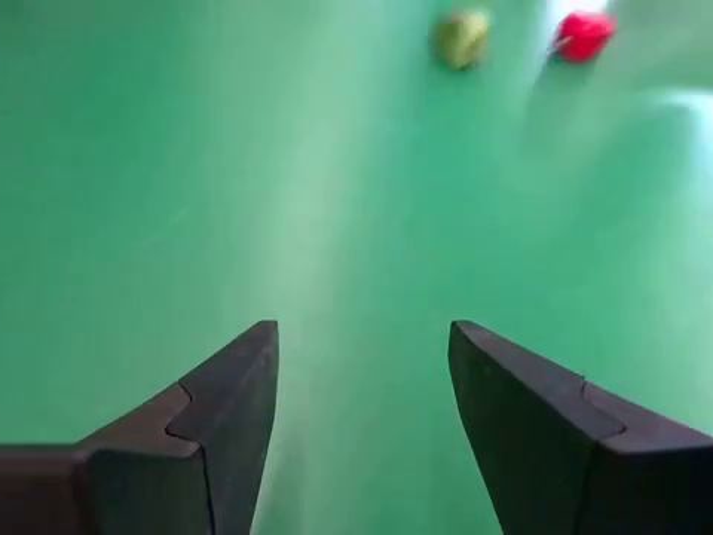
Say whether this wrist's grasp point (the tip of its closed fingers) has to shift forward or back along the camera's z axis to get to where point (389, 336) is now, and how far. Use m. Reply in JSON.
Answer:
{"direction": "forward", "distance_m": 0.073}

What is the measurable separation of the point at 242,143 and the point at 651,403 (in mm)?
205

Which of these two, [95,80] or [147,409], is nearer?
[147,409]

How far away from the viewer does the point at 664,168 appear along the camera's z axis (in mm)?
264

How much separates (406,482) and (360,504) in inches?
0.64

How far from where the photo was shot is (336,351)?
0.578ft

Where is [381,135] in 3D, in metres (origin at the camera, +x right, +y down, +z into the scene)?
(0.012, -0.068, 0.254)

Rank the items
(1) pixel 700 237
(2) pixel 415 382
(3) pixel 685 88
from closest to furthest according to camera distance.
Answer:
(2) pixel 415 382 → (1) pixel 700 237 → (3) pixel 685 88

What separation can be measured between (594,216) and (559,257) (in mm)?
37

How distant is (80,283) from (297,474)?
10.9 cm

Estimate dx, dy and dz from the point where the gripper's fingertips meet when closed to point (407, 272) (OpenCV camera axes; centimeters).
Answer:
(1.5, -1.7, 9.2)

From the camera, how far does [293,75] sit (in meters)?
0.280

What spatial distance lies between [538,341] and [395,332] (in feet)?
0.181

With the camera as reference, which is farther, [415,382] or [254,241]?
[254,241]

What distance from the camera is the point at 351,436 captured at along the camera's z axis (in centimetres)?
15.9

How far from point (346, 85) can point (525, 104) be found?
104 millimetres

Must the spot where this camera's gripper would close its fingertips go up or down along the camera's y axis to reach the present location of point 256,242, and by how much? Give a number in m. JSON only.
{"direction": "up", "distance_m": 0.029}

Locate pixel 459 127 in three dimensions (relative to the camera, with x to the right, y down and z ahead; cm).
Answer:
(5.6, -7.6, 26.7)

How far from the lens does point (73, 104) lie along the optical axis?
0.791 feet

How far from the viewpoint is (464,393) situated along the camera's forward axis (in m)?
0.100

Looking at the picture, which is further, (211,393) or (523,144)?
(523,144)

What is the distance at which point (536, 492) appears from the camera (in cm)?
7.5

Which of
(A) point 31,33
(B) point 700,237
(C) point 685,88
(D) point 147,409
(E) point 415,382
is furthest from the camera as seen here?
(C) point 685,88

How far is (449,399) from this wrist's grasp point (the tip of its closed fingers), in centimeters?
7.2

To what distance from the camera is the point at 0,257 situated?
182mm

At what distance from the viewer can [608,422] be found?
65mm

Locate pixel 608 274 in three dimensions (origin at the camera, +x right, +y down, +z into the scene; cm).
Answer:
(10.8, 0.3, 21.4)
